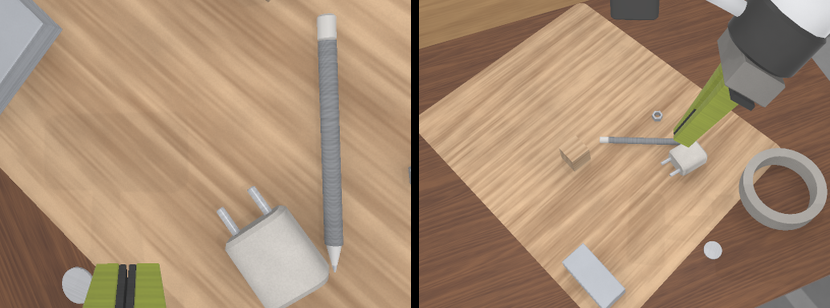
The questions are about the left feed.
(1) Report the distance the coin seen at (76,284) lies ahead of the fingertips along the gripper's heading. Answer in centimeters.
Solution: around 9.3 centimeters
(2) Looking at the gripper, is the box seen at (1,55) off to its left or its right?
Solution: left
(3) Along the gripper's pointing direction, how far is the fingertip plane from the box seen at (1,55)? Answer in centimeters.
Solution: around 15.1 centimeters
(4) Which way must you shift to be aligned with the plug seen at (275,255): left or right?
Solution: right
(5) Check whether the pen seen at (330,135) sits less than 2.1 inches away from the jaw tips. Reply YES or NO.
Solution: NO
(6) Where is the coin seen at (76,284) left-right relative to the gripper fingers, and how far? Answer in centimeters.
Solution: 4.1 centimeters to the left
